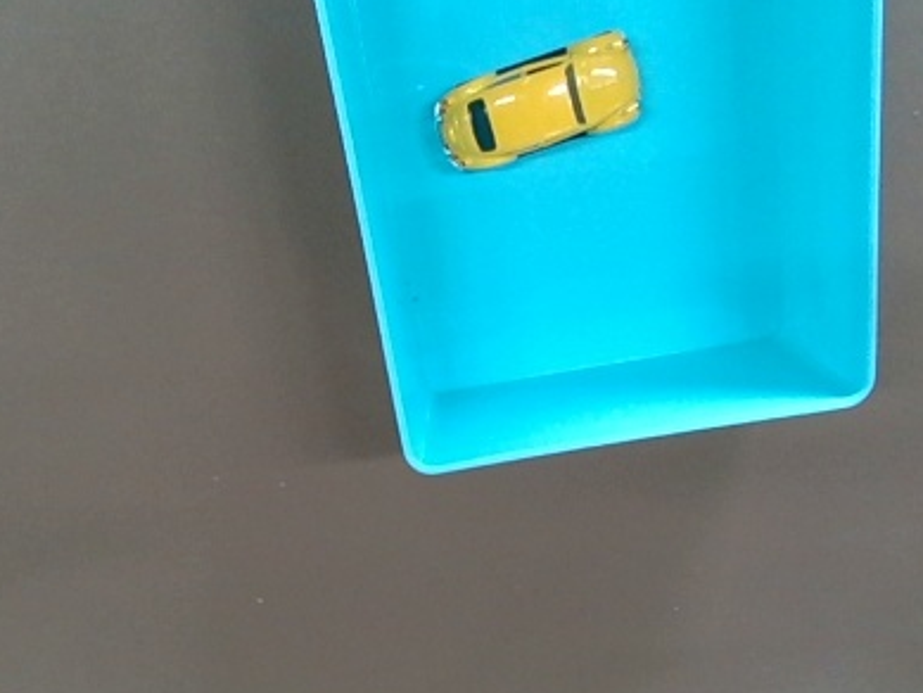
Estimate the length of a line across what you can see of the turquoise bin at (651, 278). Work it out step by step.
True size ≈ 24.0 cm
Opposite edges: (352, 188), (876, 188)
Size in the image = 876 - 352 = 524 px
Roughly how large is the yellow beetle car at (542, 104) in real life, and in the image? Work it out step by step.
True size ≈ 10.6 cm
Opposite edges: (442, 139), (637, 71)
Size in the image = √((637 - 442)² + (139 - 71)²) = 207 px
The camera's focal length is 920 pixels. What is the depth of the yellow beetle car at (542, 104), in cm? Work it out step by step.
Depth = focal length · true size / size in the image = 920 · 10.6 / 207 = 47.1 cm
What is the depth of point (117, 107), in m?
0.508
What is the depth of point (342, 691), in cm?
66.3
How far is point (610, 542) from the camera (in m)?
0.611
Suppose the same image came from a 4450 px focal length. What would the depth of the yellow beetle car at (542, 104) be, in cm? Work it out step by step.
Depth = focal length · true size / size in the image = 4450 · 10.6 / 207 = 227.9 cm
